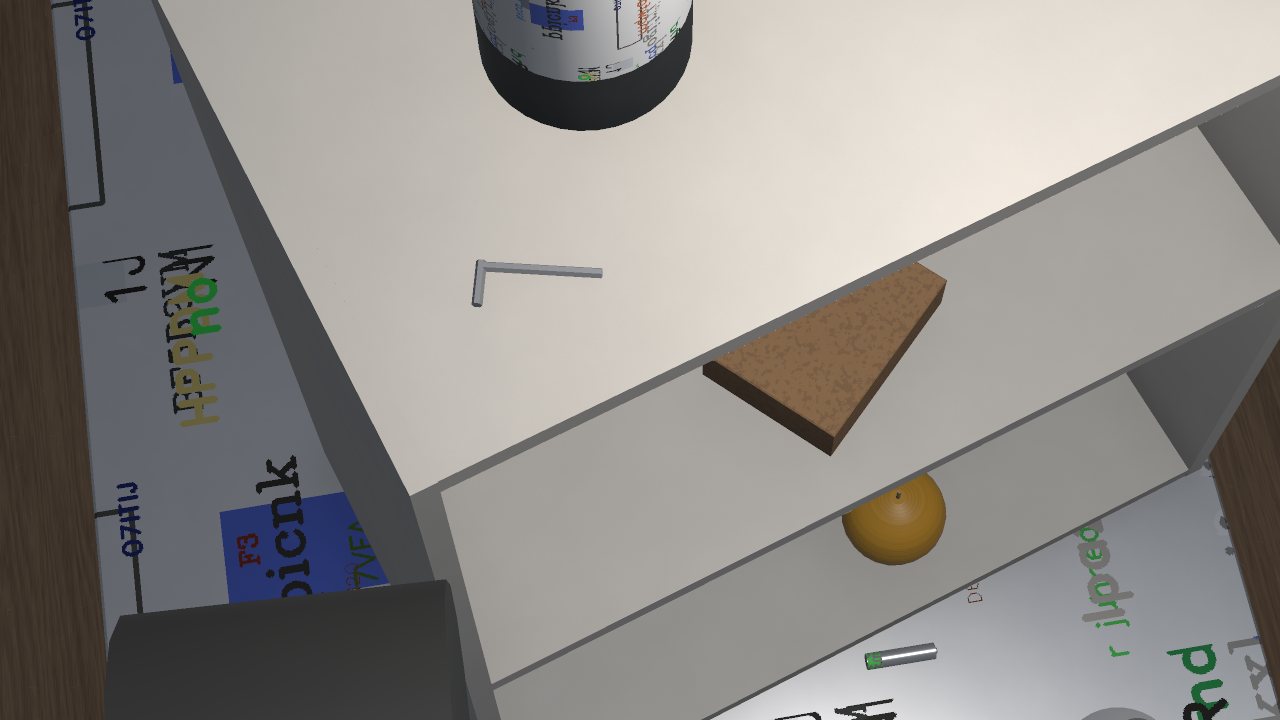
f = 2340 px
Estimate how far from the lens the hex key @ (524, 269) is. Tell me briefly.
Somewhere near 36.1 inches.

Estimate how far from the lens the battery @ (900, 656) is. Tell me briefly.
Somewhere near 57.6 inches.

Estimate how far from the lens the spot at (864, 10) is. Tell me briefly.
Somewhere near 38.0 inches.

